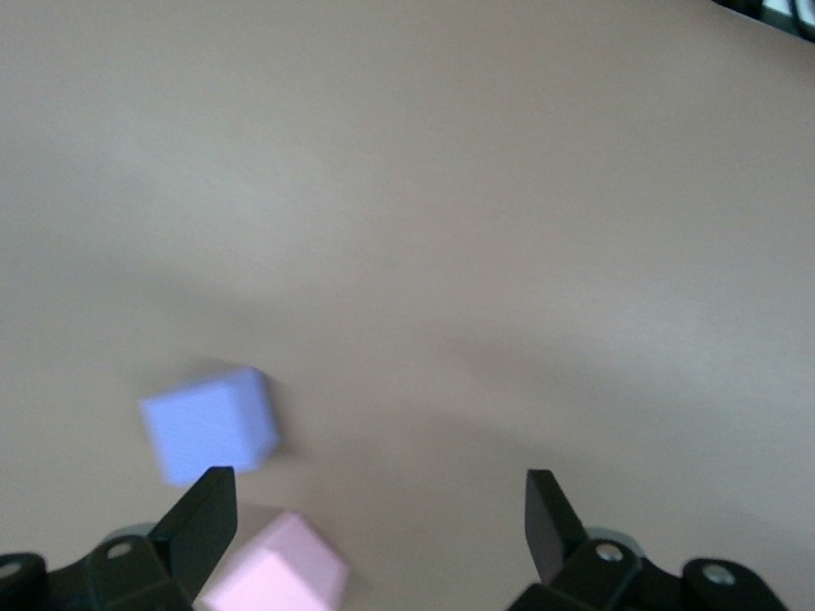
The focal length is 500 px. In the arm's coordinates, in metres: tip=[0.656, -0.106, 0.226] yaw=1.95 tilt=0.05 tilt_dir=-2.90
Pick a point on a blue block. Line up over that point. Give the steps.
Blue block: at (208, 423)
Where the gripper would land: (397, 378)
Error right in the picture: about -0.127 m
Error up in the picture: about -0.017 m
Picture right, in the arm's axes = (cos(yaw), sin(yaw)) = (cos(1.95), sin(1.95)) = (-0.370, 0.929)
Picture up, in the arm's axes = (-sin(yaw), cos(yaw)) = (-0.929, -0.370)
Move = error right * picture right + error up * picture up = -0.127 * (-0.370, 0.929) + (-0.017) * (-0.929, -0.370) = (0.063, -0.112) m
Goal = tip + move = (0.656, -0.106) + (0.063, -0.112) = (0.719, -0.218) m
Distance to move = sqrt(0.063^2 + (-0.112)^2) = 0.129 m
Lined up already (within 0.02 m)? 0.129 >= 0.02, so no
